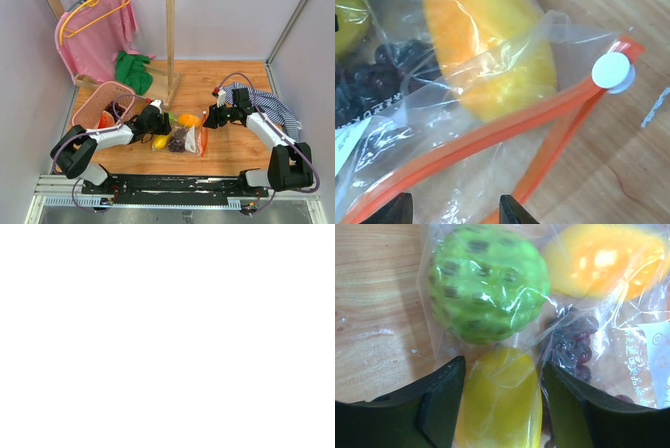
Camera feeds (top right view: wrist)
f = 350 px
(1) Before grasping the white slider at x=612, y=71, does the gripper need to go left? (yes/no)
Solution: No.
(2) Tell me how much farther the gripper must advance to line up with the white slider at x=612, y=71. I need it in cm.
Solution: Approximately 4 centimeters.
